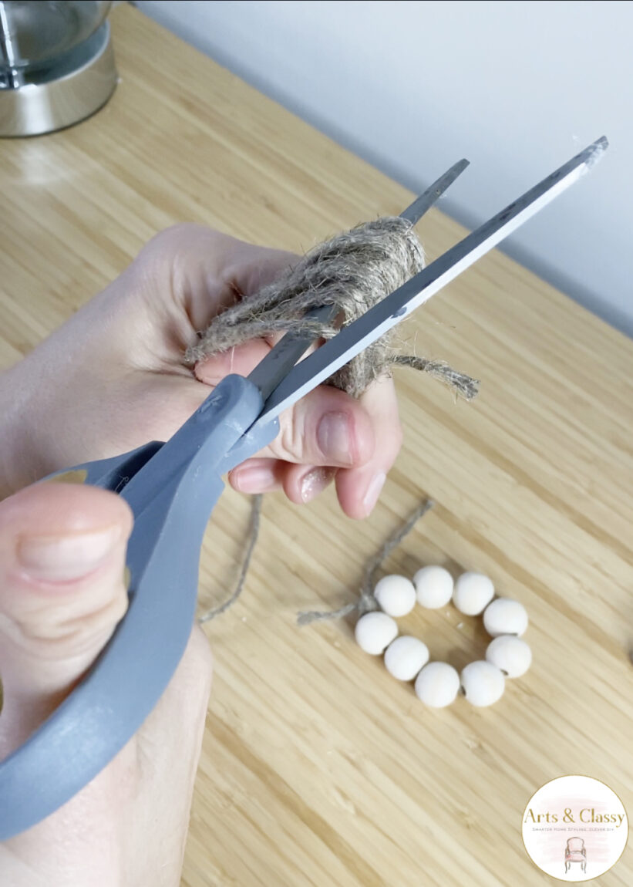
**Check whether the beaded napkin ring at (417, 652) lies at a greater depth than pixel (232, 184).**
No

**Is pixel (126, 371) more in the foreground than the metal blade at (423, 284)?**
No

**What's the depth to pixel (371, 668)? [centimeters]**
48 centimeters

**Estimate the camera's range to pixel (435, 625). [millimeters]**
495 millimeters

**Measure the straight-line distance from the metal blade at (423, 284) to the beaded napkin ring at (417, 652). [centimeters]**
18 centimeters

